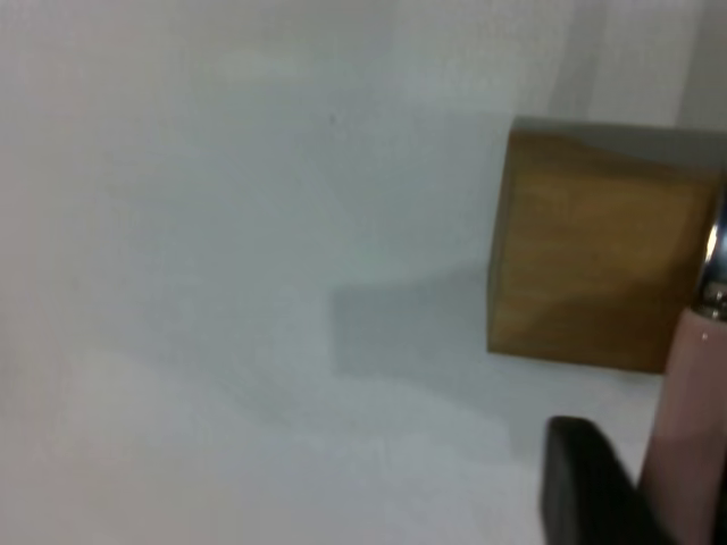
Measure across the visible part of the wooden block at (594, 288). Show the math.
Actual size: about 3.4 cm
Edge pixels: (584, 363), (614, 156)
Size in pixels = sqrt((614 - 584)^2 + (363 - 156)^2) = 209 px
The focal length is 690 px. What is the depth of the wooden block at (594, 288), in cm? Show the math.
Depth = focal length * actual size / size in pixels = 690 * 3.4 / 209 = 11.2 cm
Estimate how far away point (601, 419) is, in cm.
14.7
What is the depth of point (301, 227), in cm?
14.0
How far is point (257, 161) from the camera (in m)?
0.136
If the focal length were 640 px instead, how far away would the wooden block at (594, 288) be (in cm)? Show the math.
Depth = focal length * actual size / size in pixels = 640 * 3.4 / 209 = 10.4 cm
